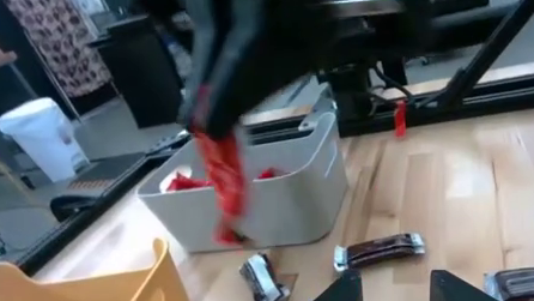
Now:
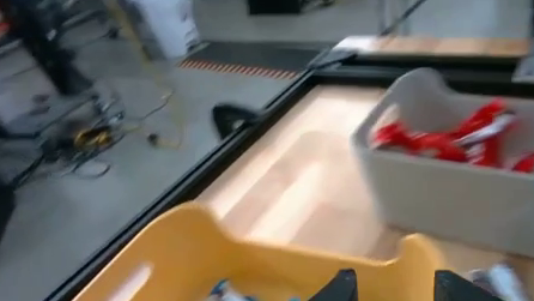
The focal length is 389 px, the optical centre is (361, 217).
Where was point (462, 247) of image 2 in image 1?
[241, 252]
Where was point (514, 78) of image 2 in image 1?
[297, 130]
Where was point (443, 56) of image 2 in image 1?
[253, 125]
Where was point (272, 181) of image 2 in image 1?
[103, 246]
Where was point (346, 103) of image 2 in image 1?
hidden
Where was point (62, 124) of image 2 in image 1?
out of view
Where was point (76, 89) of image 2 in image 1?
out of view
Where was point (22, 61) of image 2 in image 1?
out of view
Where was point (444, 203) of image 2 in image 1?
[211, 220]
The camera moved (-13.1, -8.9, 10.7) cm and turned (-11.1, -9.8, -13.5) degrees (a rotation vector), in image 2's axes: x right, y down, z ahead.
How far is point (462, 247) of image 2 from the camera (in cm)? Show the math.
In image 1: (241, 252)
Lens distortion: small
Corrected for the turn = (241, 252) rotated by (11.1, 9.8, 13.5) degrees = (314, 156)
Shift in x = 314 - 462 = -148 px
Pixels from centre = 314 - 361 = -47 px
Depth = (focal length · move right - pixels from centre · move ahead) / shift = (389 · (-13.1) - (-47) · 10.7) / (-148) = (-5095.9 - (-502.9)) / (-148) = -4593 / (-148) = 31.0 cm
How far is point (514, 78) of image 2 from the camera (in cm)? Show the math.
In image 1: (297, 130)
Lens distortion: small
Corrected for the turn = (297, 130) rotated by (11.1, 9.8, 13.5) degrees = (394, 42)
Shift in x = 394 - 514 = -120 px
Pixels from centre = 394 - 361 = 33 px
Depth = (focal length · move right - pixels from centre · move ahead) / shift = (389 · (-13.1) - 33 · 10.7) / (-120) = (-5095.9 - 353.1) / (-120) = -5449 / (-120) = 45.4 cm
